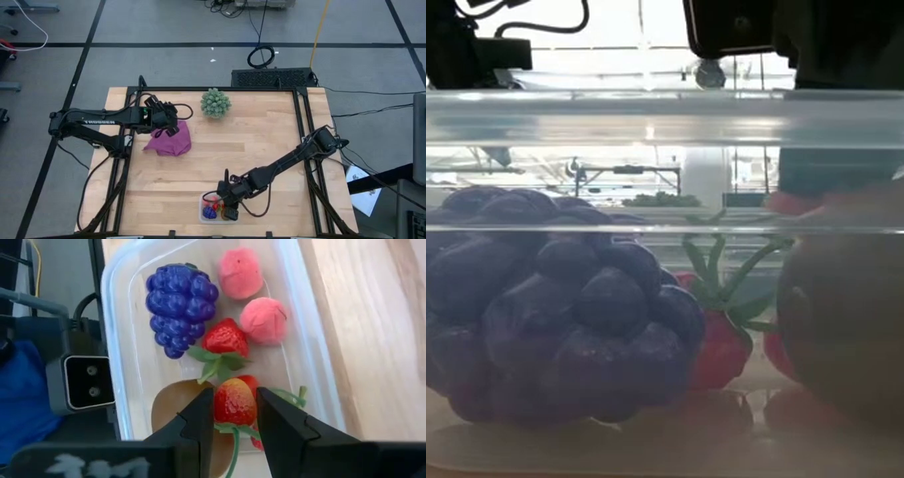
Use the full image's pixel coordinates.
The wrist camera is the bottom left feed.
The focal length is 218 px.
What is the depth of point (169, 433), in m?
0.062
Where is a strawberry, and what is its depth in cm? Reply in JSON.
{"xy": [225, 338], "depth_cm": 13.6}
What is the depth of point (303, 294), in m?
0.145
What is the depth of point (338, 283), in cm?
13.7
